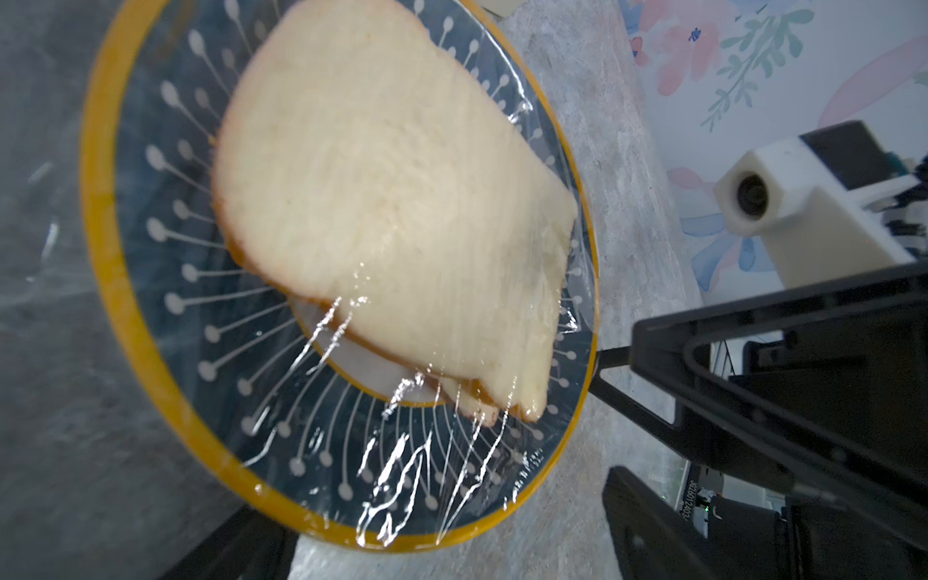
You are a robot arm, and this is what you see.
Work out whether, in its camera frame, the gripper shifts up or down to point straight at the plate at 98,175.
(A) up
(B) down
Answer:
A
Along the tool's pointing axis, how far past the tip is the plate at 98,175 (inches)?
Answer:
0.3 inches
So is the plate at 98,175 left of the fingers, or right of them?
(A) right
(B) left
Answer:
B
